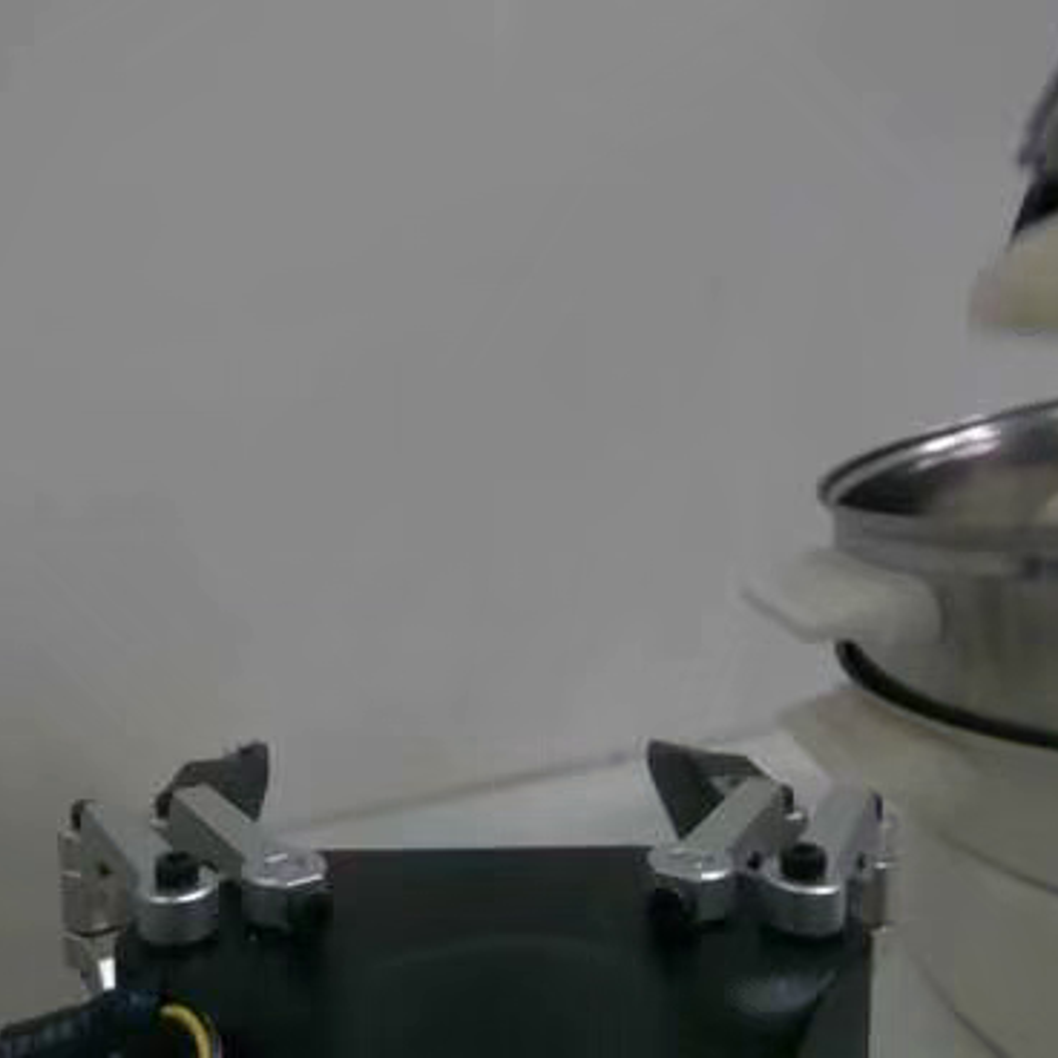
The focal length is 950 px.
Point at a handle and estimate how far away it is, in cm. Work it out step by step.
Location: (840, 599)
Edges: (745, 593), (935, 601)
Span in pixels = √((935 − 745)² + (601 − 593)²) = 190 px
Real span ≈ 7.3 cm
Depth = focal length × real span ÷ span in pixels = 950 × 7.3 ÷ 190 = 36.5 cm
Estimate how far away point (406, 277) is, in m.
0.67
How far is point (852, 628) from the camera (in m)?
0.33
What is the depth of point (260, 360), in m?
0.69
